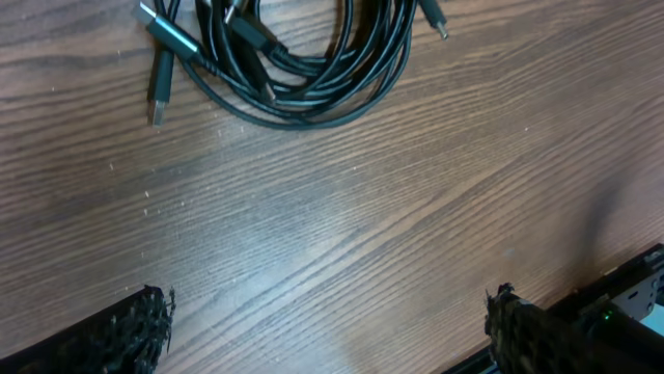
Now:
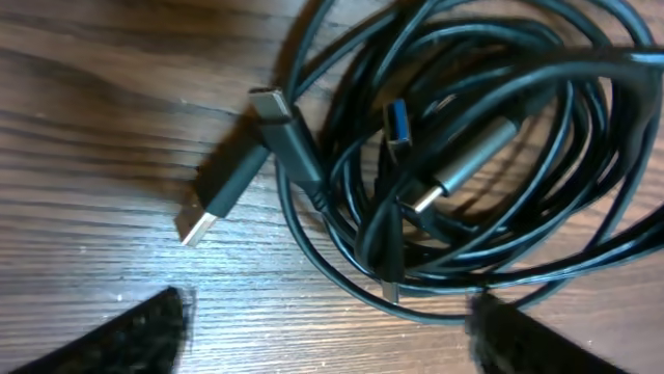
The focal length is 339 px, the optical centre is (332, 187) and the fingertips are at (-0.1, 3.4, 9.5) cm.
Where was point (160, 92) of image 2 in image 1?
[104, 51]
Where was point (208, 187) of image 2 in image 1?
[152, 90]
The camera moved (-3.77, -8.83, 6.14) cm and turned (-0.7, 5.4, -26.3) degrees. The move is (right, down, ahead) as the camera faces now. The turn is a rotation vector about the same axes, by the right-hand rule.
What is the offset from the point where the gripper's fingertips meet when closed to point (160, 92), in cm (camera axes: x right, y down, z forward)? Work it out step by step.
Same point in image 1: (104, 51)
Lens distortion: small
With the camera's turn undone = (104, 51) rotated by (0.7, -5.4, 26.3) degrees = (147, -63)
Parallax in y = -63 − 92 = -155 px
Pixels from centre = -63 − 187 = -250 px
Depth = (focal length × move down − pixels from centre × move ahead) ÷ parallax = (339 × (-8.83) − (-250) × 6.14) ÷ (-155) = (-2993.37 − (-1535)) ÷ (-155) = -1458.37 ÷ (-155) = 9.4 cm
Right of the camera = (x − centre x) × depth ÷ focal length = (160 − 332) × 9.4 ÷ 339 = -4.8 cm
Down from the camera = (y − centre y) × depth ÷ focal length = (92 − 187) × 9.4 ÷ 339 = -2.6 cm
From the fingertips = (right, down, depth) − fingertips = (-4.8, -2.6, 9.4) − (-0.1, 3.4, 9.5) = (-4.7, -6.0, -0.1) cm
Is that point where the fingertips would close? no
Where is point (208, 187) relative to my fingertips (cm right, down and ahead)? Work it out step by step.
Same point in image 1: (152, 90)
Lens distortion: small
With the camera's turn undone = (152, 90) rotated by (0.7, -5.4, 26.3) degrees = (177, 0)
Parallax in y = 0 − 187 = -187 px
Pixels from centre = 0 − 187 = -187 px
Depth = (focal length × move down − pixels from centre × move ahead) ÷ parallax = (339 × (-8.83) − (-187) × 6.14) ÷ (-187) = (-2993.37 − (-1148.18)) ÷ (-187) = -1845.19 ÷ (-187) = 9.9 cm
Right of the camera = (x − centre x) × depth ÷ focal length = (208 − 332) × 9.9 ÷ 339 = -3.6 cm
Down from the camera = (y − centre y) × depth ÷ focal length = (187 − 187) × 9.9 ÷ 339 = 0.0 cm
From the fingertips = (right, down, depth) − fingertips = (-3.6, 0.0, 9.9) − (-0.1, 3.4, 9.5) = (-3.5, -3.4, 0.4) cm
Is that point where the fingertips would close? no
